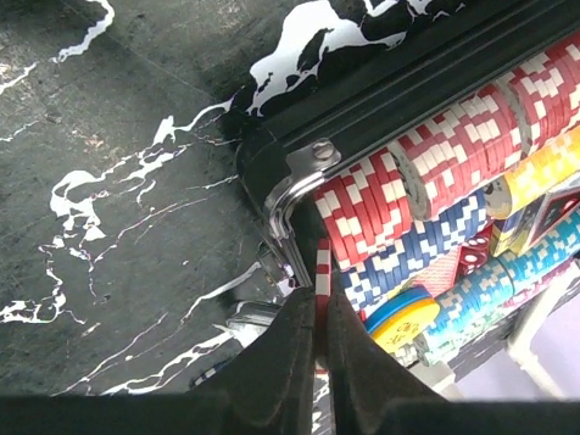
- If I'm looking through this camera, how far away is pixel (395, 90)? Round it.
- Pixel (395, 90) sits about 16 centimetres away.
- What's farther from the viewpoint: pixel (117, 371) or pixel (304, 256)?
- It would be pixel (117, 371).
- Kindly provide the distance between pixel (344, 172) and pixel (115, 353). Round it.
- About 14 centimetres, straight-line.
